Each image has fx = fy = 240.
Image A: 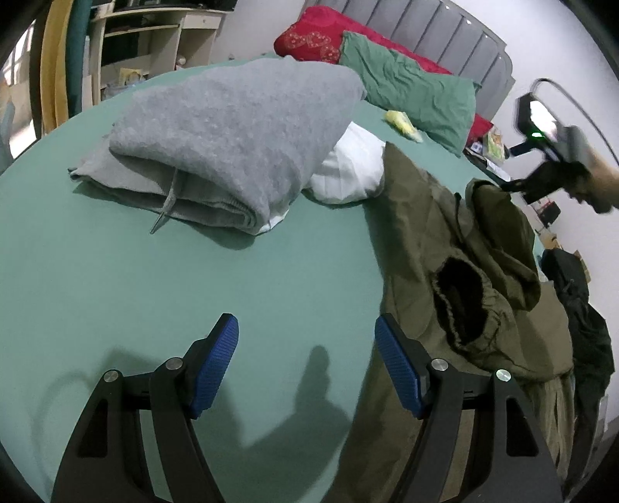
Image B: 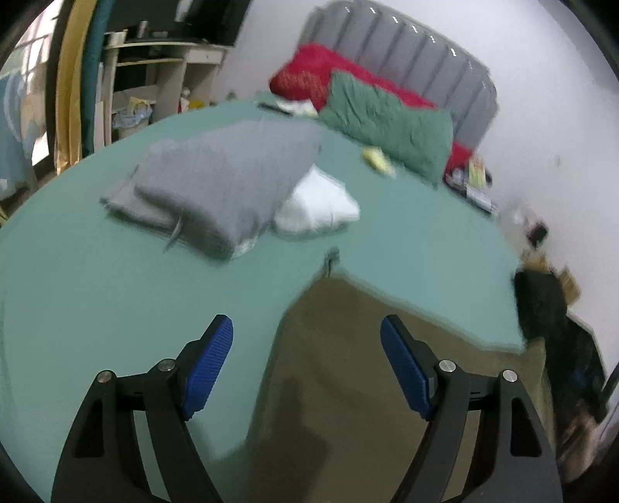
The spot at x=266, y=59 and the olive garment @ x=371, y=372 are 187.6cm apart.
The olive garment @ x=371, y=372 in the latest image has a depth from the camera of 22.8cm.
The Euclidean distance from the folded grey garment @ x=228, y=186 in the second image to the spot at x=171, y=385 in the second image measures 23.7cm.
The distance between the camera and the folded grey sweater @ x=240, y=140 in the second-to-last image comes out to 14.6cm.
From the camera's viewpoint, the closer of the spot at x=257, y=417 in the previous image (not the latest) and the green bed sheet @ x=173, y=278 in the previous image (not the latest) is the spot at x=257, y=417 in the previous image (not the latest).
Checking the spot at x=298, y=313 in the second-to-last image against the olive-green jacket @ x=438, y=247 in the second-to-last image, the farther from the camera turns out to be the olive-green jacket @ x=438, y=247 in the second-to-last image.
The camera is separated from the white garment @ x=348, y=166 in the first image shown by 23.5cm.
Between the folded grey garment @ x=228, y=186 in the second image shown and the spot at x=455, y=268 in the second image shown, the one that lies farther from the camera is the spot at x=455, y=268 in the second image shown.
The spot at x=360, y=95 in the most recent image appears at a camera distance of 92.5cm.
